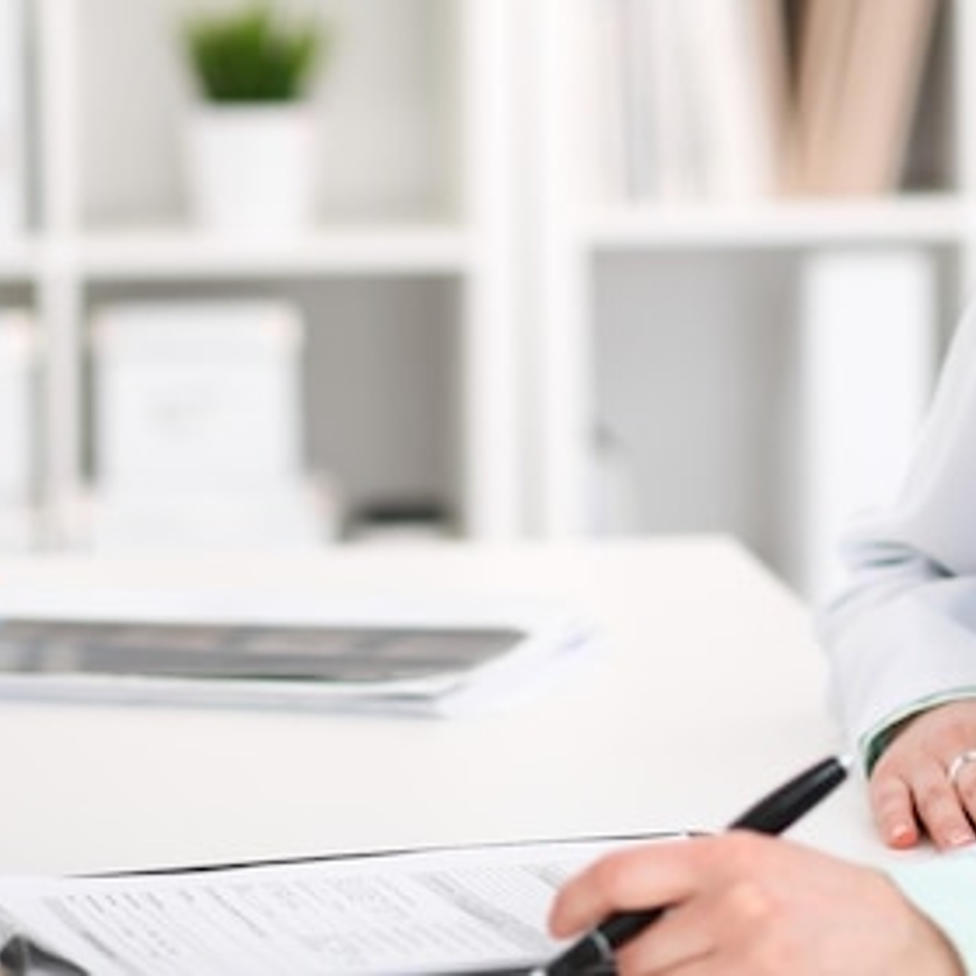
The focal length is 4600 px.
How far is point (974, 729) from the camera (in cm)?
270.1
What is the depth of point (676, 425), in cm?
484.2
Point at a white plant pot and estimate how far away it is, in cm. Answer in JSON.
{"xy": [253, 169], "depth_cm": 443.3}
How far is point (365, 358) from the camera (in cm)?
476.6
